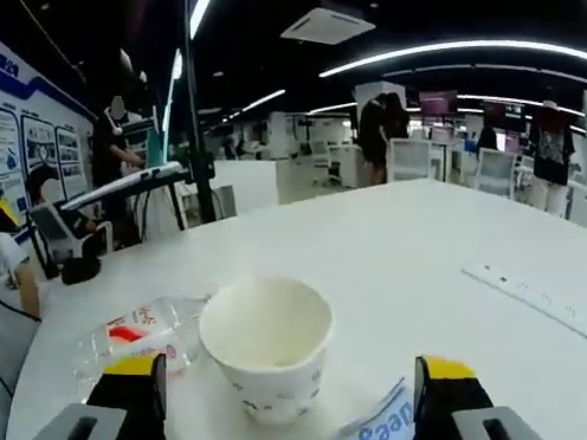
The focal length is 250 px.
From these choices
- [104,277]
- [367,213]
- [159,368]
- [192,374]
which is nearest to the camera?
[159,368]

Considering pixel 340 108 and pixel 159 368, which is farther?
pixel 340 108

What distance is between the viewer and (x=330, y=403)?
134mm

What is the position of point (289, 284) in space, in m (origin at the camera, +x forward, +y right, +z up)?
(0.140, -0.002, -0.037)

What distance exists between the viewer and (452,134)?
266.7 cm

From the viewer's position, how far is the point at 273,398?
0.10m

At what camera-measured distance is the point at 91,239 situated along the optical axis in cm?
128.6

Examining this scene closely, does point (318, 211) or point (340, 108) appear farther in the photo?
point (340, 108)

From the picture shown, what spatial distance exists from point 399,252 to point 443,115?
3.21m

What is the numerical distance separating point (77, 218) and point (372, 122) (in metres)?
3.31

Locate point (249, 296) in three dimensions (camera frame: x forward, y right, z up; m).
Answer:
(0.140, -0.026, -0.044)

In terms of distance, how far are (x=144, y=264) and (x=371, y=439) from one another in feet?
1.36

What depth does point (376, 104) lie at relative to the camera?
9.699 feet

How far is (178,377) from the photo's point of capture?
15.8cm

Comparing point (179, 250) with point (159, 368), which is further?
point (179, 250)

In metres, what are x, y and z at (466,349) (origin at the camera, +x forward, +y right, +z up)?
(0.155, 0.151, -0.105)

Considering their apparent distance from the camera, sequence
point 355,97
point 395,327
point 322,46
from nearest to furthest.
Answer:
1. point 395,327
2. point 322,46
3. point 355,97

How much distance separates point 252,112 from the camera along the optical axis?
510.3cm

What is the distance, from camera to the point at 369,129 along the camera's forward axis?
3120 millimetres

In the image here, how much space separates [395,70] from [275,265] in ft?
19.84

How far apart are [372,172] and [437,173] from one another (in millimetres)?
925

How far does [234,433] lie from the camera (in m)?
0.11

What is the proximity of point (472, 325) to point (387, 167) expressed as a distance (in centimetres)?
274.9
